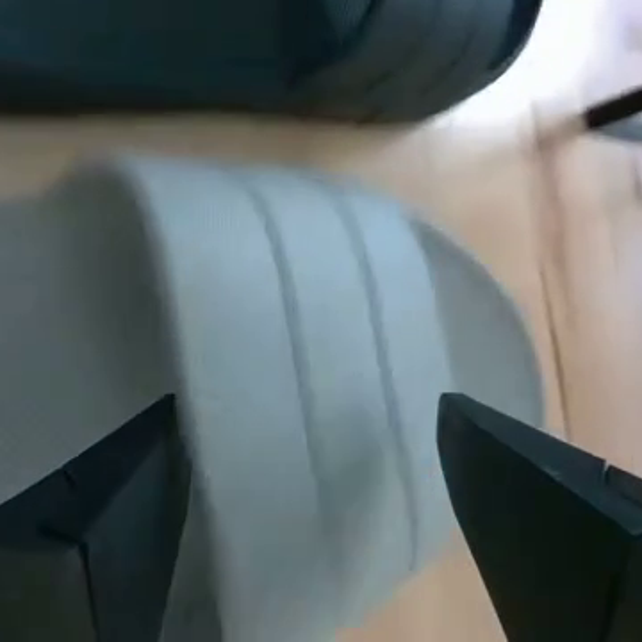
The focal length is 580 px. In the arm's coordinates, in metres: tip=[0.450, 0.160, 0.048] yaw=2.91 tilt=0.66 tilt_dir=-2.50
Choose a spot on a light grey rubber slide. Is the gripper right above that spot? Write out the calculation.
Light grey rubber slide: pixel (296, 321)
Going straight down, the gripper lands at: (319, 418)
Offset right in the image ~ -0.006 m
Offset up in the image ~ 0.019 m
Image right, in the arm's axes = (cos(yaw), sin(yaw)) = (cos(2.91), sin(2.91)) = (-0.973, 0.230)
Image up, in the arm's axes = (-sin(yaw), cos(yaw)) = (-0.230, -0.973)
Move = offset right * image right + offset up * image up = -0.006 * (-0.973, 0.230) + 0.019 * (-0.230, -0.973) = (0.001, -0.020) m
Goal = tip + move = (0.450, 0.160) + (0.001, -0.020) = (0.451, 0.140) m
Length of the move = sqrt(0.001**2 + (-0.020)**2) = 0.02002 m
Lined up (within 0.02 m)? 0.02002 >= 0.02, so no
